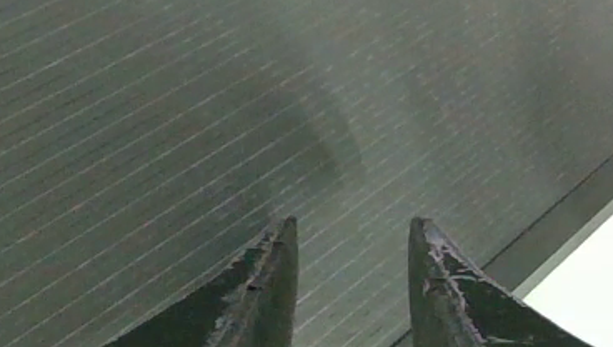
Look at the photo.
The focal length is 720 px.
- does the spot at <560, 177> sit closer to the lens than the spot at <97, 109> does
- No
- Find the depth of the spot at <537, 155>. Tell me briefly.
- 18 centimetres.
- Camera distance of the spot at <543, 244>? Tell me briefly.
- Approximately 19 centimetres.
- What is the depth value of the spot at <608, 277>? Tell me briefly.
- 34 centimetres or so.
- Compute the depth of the spot at <80, 47> in camera coordinates. Tell me briefly.
- Depth: 14 centimetres.
- Please tell me the depth of the spot at <325, 94> as seen from the camera. Tell me briefly.
- Maybe 16 centimetres.
